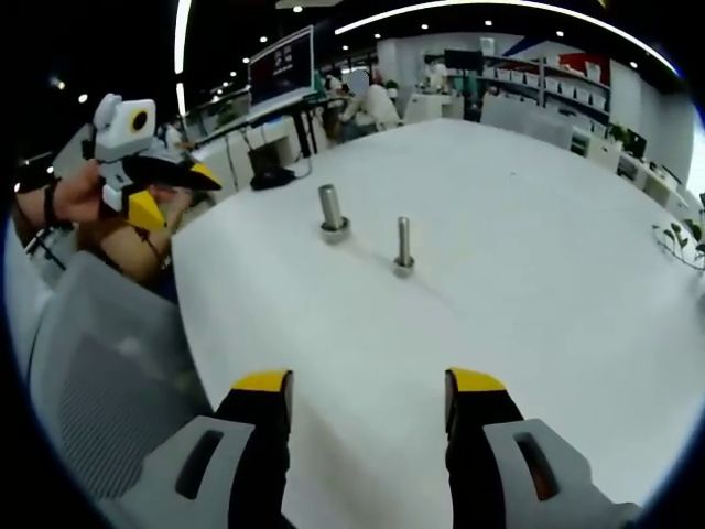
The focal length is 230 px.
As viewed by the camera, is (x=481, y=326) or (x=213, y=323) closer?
(x=481, y=326)

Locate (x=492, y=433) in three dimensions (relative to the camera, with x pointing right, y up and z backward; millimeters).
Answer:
(40, -49, -49)

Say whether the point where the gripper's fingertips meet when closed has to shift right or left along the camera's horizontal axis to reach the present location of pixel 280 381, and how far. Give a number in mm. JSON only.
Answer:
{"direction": "left", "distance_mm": 40}

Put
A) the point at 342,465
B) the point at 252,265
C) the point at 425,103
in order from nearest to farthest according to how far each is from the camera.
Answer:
1. the point at 342,465
2. the point at 252,265
3. the point at 425,103

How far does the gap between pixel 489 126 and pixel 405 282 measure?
1.034 meters

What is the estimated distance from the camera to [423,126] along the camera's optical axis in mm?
784

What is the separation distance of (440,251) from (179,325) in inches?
13.40

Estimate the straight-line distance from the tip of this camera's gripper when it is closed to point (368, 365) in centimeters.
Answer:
4.4

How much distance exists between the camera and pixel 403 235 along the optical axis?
7.81 inches

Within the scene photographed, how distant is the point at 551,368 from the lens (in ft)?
0.426

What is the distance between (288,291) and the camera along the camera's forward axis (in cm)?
23.5

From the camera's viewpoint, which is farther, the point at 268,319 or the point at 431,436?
the point at 268,319

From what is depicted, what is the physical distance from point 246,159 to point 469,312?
6.884ft

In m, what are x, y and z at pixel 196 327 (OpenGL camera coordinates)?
(-0.188, -0.067, -0.213)

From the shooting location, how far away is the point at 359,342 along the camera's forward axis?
0.602 feet

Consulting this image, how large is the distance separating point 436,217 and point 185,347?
35.8cm

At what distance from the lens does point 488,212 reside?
291mm

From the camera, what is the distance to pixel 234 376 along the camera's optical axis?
0.169 meters

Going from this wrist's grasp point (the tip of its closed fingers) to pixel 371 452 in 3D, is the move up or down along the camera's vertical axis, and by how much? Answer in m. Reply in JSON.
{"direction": "down", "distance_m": 0.058}

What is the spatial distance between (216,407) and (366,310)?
0.164m

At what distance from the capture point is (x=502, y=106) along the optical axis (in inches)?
27.99

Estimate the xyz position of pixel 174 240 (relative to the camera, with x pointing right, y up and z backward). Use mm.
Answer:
(-407, 62, -388)

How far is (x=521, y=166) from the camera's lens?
416 millimetres

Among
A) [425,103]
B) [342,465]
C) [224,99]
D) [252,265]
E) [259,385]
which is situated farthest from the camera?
[224,99]

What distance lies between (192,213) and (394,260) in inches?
142.97

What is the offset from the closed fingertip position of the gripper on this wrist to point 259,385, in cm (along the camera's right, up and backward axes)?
(-4.9, 1.1, 3.8)

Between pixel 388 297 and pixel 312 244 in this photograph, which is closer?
pixel 388 297
